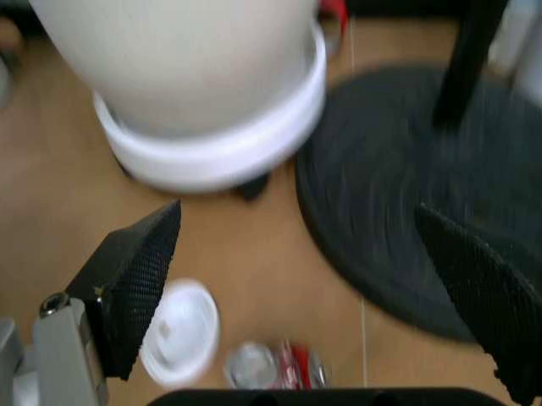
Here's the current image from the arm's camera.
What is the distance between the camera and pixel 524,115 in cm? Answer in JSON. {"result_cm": 38}
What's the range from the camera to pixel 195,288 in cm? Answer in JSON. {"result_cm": 35}
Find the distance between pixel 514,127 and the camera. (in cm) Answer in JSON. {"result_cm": 37}
